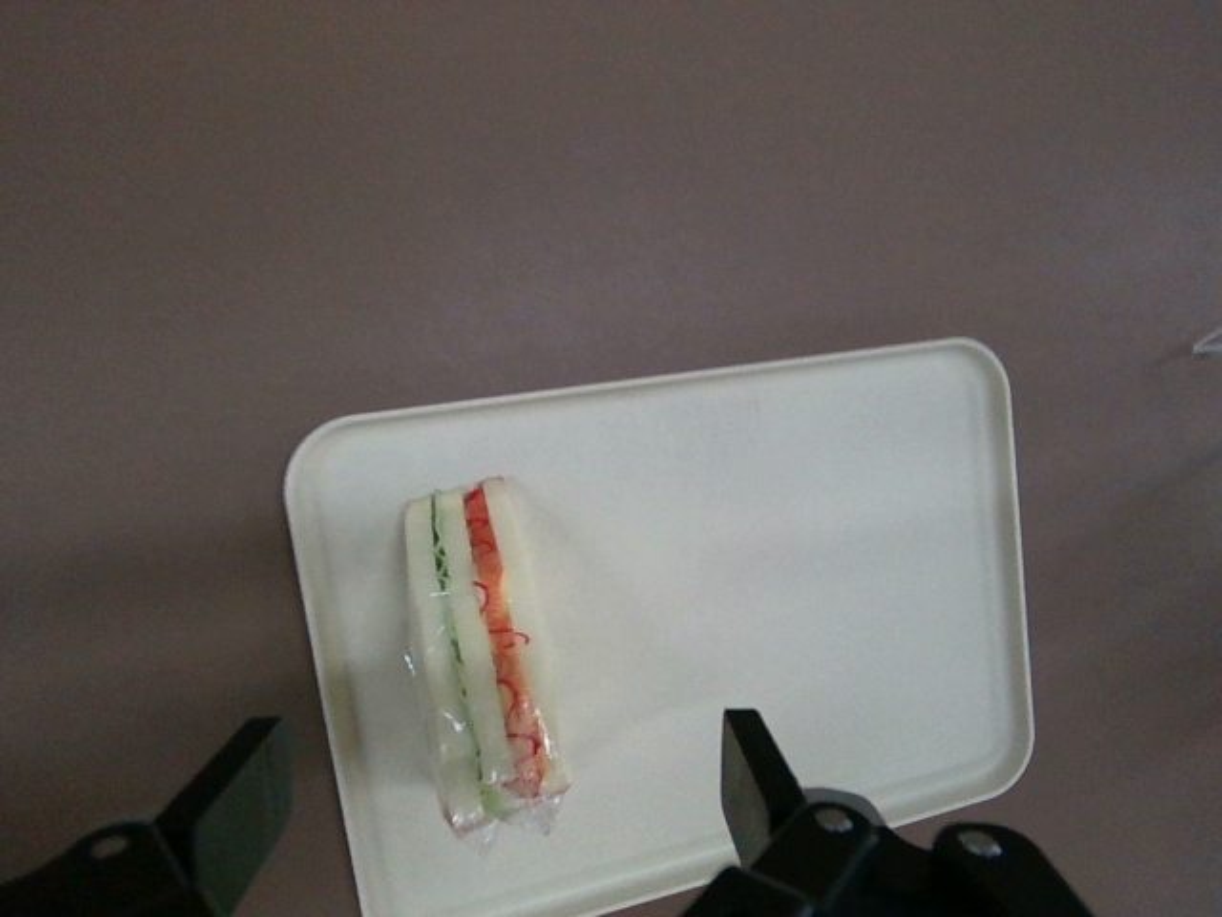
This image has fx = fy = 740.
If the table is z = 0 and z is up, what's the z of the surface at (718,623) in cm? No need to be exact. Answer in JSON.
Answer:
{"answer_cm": 0}
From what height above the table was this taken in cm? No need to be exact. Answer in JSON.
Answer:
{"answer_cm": 36}
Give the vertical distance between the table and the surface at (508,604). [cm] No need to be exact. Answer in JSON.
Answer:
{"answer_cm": 5}
